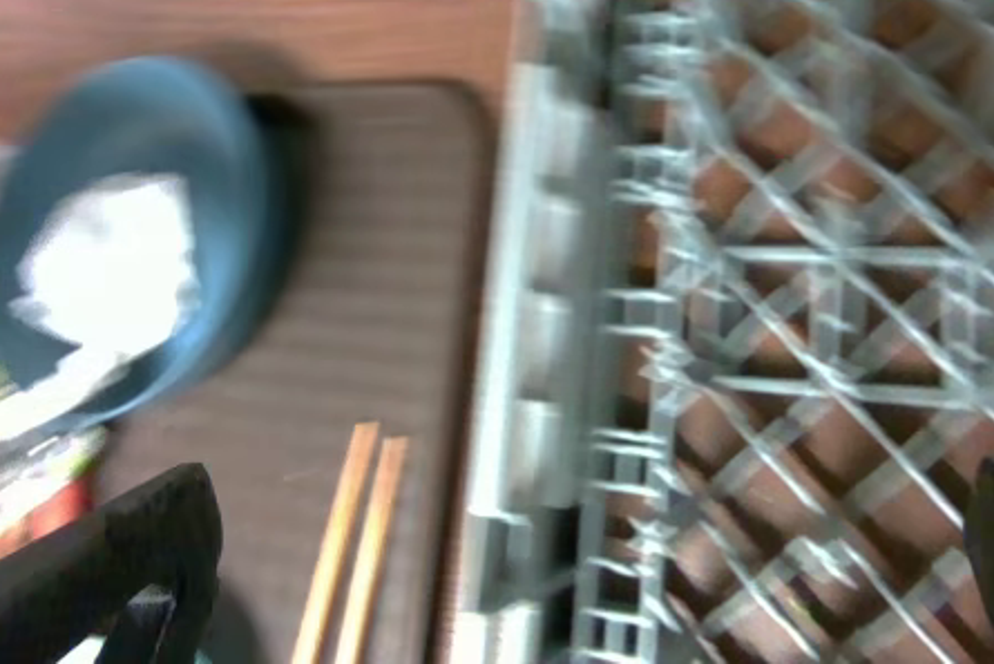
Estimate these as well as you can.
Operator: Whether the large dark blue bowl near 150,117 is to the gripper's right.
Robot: no
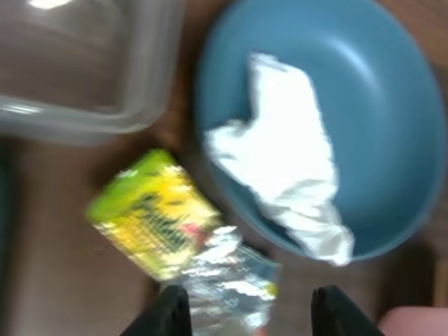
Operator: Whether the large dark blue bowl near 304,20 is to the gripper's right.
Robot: yes
